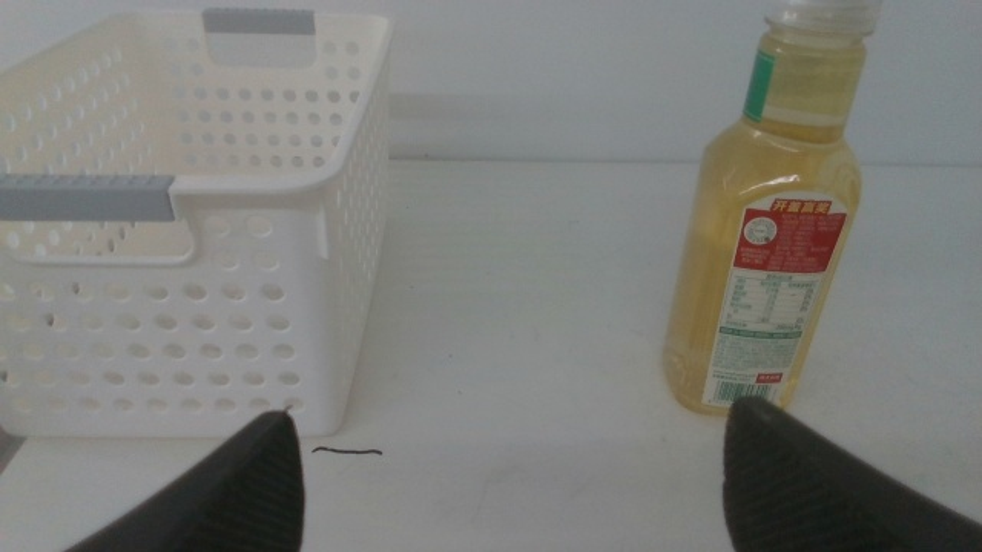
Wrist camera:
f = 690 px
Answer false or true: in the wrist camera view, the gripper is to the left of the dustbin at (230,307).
false
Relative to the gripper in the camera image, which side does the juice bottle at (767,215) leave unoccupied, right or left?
left
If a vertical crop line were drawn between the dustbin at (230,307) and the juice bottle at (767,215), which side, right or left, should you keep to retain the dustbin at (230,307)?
left
